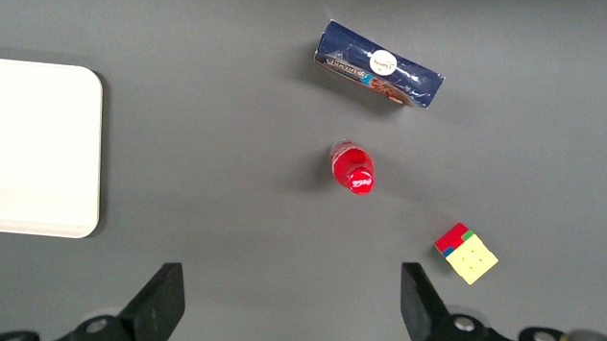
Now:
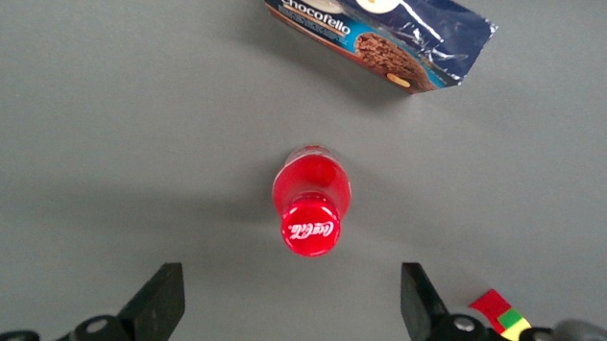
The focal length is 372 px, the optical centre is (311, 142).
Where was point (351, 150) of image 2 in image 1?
[368, 142]
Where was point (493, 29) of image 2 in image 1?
[442, 79]
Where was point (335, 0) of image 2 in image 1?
[360, 68]
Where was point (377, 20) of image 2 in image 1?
[383, 77]
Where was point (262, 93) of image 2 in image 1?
[312, 111]
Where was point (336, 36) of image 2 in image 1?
[358, 78]
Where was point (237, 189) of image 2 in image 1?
[300, 170]
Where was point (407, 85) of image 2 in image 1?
[401, 102]
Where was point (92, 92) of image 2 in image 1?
[207, 116]
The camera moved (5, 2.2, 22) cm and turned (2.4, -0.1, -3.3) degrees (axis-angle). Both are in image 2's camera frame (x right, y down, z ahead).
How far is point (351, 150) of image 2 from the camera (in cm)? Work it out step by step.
Same point in image 1: (368, 142)
Lens distortion: small
Without the rotation = (368, 142) rotated by (-2.4, 0.1, 3.3) degrees = (368, 161)
Parallax in x = 368 - 351 = 17 px
Pixels from centre = 368 - 311 = 57 px
Depth = (focal length · move right - pixels from centre · move ahead) / parallax = (372 · 5 - 57 · 22) / 17 = (1860 - 1254) / 17 = 606 / 17 = 35.6 cm
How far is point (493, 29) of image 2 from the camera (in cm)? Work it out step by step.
Same point in image 1: (442, 79)
Lens distortion: small
Without the rotation = (442, 79) rotated by (-2.4, 0.1, 3.3) degrees = (445, 102)
Parallax in y = 102 - 29 = 73 px
Pixels from centre = 102 - 142 = -40 px
Depth = (focal length · move down - pixels from centre · move ahead) / parallax = (372 · 2.2 - (-40) · 22) / 73 = (818.4 - (-880)) / 73 = 1698.4 / 73 = 23.3 cm
